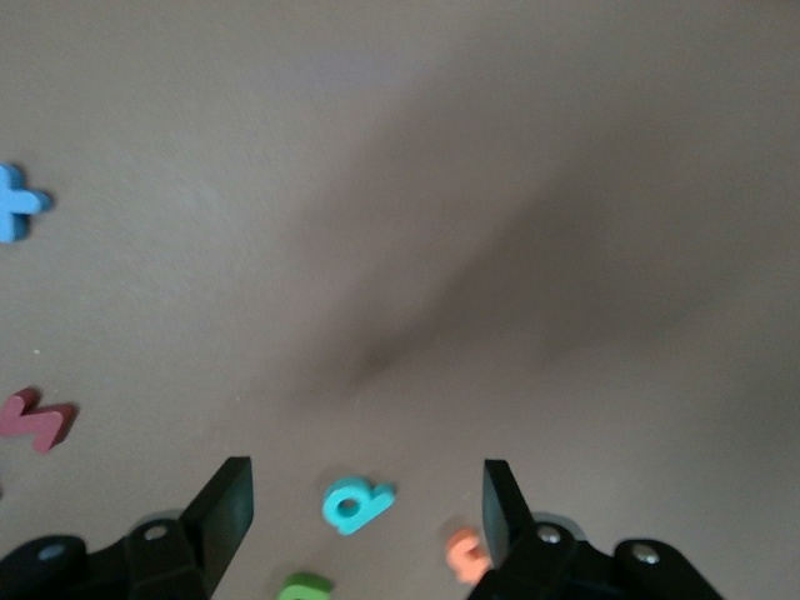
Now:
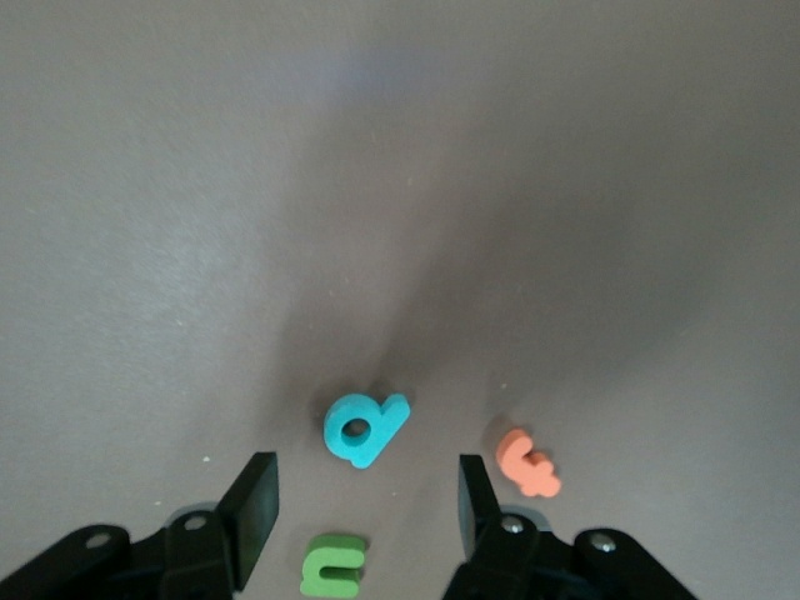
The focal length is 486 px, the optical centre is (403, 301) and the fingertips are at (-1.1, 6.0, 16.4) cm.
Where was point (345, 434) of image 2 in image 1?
[339, 508]
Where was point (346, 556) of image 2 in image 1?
[317, 595]
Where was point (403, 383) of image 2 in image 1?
[391, 474]
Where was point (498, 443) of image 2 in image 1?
[449, 537]
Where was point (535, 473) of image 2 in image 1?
[473, 565]
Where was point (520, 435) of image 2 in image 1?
[468, 535]
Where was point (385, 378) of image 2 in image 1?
[378, 469]
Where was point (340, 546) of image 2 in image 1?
[314, 587]
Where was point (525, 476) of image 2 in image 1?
[463, 567]
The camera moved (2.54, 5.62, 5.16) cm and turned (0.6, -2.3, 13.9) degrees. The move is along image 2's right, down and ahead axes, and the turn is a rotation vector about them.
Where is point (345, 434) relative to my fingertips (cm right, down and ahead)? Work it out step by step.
Match in image 1: (339, 508)
Lens distortion: small
Corrected for the turn = (339, 508) rotated by (-0.6, 2.3, -13.9) degrees = (411, 520)
Disparity in y = 520 − 434 = 86 px
Pixels from centre = 520 − 301 = 219 px
Depth = (focal length × move down − pixels from centre × move ahead) / disparity = (486 × 5.62 − 219 × 5.16) / 86 = (2731.32 − 1130.04) / 86 = 1601.28 / 86 = 18.6 cm
Right of the camera = (x − centre x) × depth / focal length = (345 − 403) × 18.6 / 486 = -2.2 cm
Down from the camera = (y − centre y) × depth / focal length = (434 − 301) × 18.6 / 486 = 5.1 cm
From the fingertips = (right, down, depth) − fingertips = (-2.2, 5.1, 18.6) − (-1.1, 6.0, 16.4) = (-1.1, -0.9, 2.2) cm
Would closing now pinch that exact spot? no
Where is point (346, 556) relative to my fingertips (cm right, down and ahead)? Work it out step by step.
Match in image 1: (317, 595)
Lens distortion: small
Corrected for the turn = (317, 595) rotated by (-0.6, 2.3, -13.9) degrees = (410, 611)
Disparity in x = 410 − 346 = 64 px
Pixels from centre = 410 − 403 = 7 px
Depth = (focal length × move right − pixels from centre × move ahead) / disparity = (486 × 2.54 − 7 × 5.16) / 64 = (1234.44 − 36.12) / 64 = 1198.32 / 64 = 18.7 cm
Right of the camera = (x − centre x) × depth / focal length = (346 − 403) × 18.7 / 486 = -2.2 cm
Down from the camera = (y − centre y) × depth / focal length = (556 − 301) × 18.7 / 486 = 9.8 cm
From the fingertips = (right, down, depth) − fingertips = (-2.2, 9.8, 18.7) − (-1.1, 6.0, 16.4) = (-1.1, 3.8, 2.3) cm
Would closing now pinch that exact spot? no
